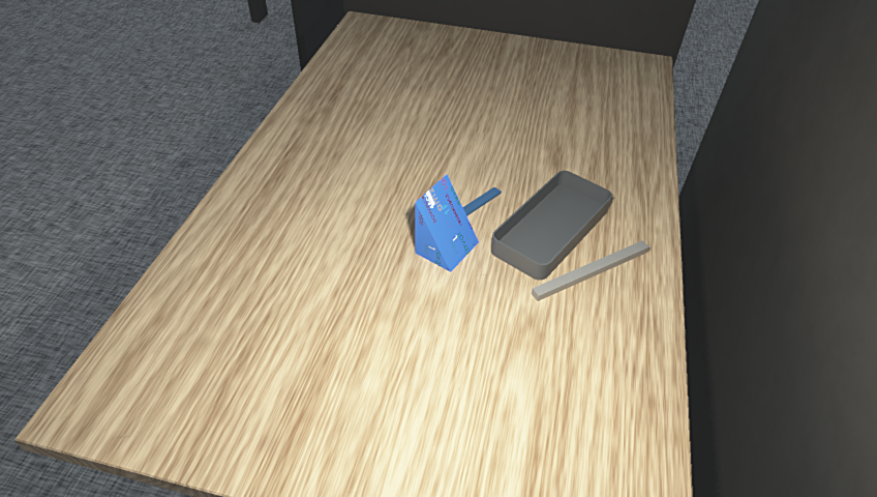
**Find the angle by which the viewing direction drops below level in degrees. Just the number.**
46

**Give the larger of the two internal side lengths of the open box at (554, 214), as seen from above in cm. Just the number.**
22

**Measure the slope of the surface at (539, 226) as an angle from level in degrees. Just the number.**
0

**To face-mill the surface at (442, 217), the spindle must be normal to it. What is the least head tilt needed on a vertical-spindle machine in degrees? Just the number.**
58

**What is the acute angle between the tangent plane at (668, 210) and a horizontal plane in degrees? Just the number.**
0

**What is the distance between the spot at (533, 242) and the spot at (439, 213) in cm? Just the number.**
17

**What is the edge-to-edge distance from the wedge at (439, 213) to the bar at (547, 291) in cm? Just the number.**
12

